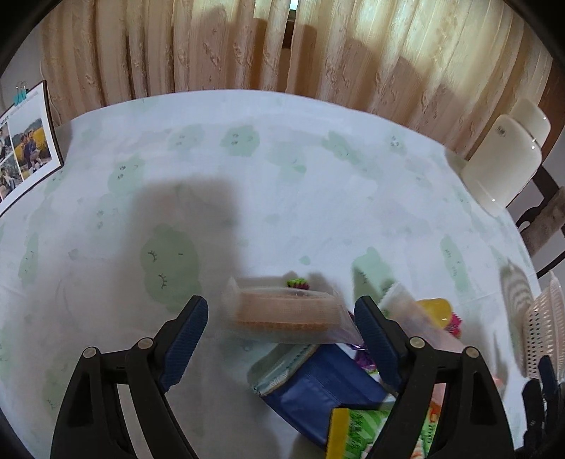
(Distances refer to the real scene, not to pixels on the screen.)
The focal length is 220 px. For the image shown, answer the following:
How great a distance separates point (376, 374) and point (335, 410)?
43 millimetres

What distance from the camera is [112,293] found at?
4.64 inches

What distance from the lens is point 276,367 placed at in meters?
0.11

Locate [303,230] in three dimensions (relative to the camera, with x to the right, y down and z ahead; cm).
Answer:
(1.8, -0.7, 17.3)

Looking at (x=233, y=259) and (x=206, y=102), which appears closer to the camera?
(x=233, y=259)

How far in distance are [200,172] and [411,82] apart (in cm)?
87.9

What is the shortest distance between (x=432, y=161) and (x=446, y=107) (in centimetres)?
71.9

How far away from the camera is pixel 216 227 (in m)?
0.16

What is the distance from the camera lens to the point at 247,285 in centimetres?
14.1

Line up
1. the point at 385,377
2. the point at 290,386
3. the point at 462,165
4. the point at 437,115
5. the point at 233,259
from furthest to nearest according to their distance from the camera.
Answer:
1. the point at 437,115
2. the point at 462,165
3. the point at 233,259
4. the point at 290,386
5. the point at 385,377

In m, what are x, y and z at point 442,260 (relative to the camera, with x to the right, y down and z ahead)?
(0.168, 0.022, 0.181)

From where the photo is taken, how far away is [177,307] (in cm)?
12.4

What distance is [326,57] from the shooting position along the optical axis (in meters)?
0.46

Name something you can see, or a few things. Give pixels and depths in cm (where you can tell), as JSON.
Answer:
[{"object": "clear-wrapped wafer bar", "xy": [288, 311]}, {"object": "worktop", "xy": [282, 176], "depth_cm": 20.4}, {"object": "dark blue packet", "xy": [317, 388], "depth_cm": 9.7}]

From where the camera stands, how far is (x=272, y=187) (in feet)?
0.64

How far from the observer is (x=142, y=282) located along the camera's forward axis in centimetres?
12.8

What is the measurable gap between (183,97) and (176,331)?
0.952 feet

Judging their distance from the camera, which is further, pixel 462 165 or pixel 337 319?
pixel 462 165
